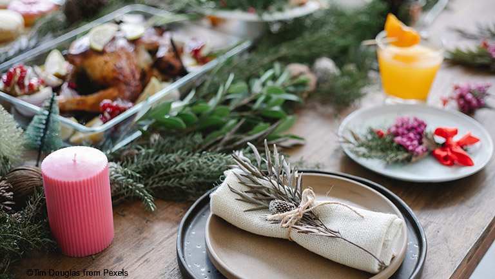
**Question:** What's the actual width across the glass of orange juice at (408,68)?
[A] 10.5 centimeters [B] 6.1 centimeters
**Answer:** A

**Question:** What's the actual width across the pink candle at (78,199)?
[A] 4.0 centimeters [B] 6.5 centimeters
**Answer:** B

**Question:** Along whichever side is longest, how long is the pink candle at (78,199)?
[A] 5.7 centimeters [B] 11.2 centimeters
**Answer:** B

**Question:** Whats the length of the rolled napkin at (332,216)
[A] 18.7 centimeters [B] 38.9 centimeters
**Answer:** A

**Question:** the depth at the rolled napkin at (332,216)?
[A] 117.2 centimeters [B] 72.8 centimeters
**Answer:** B

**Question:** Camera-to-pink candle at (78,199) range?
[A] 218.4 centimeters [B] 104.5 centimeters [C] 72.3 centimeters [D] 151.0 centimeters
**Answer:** C

